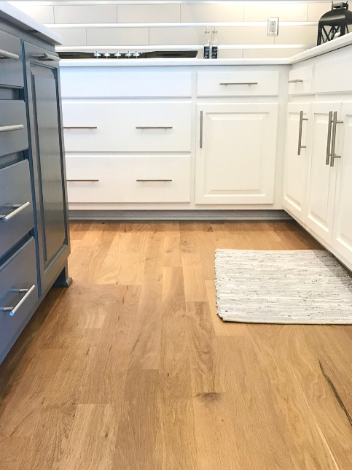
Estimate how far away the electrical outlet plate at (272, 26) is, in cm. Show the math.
Endpoints: (273, 17), (272, 36)
Actual size ≈ 12.1 cm
Apparent size = sqrt((273 - 272)^2 + (36 - 17)^2) = 19 px
Focal length ≈ 530 px
Depth = focal length * actual size / apparent size = 530 * 12.1 / 19 = 337.5 cm
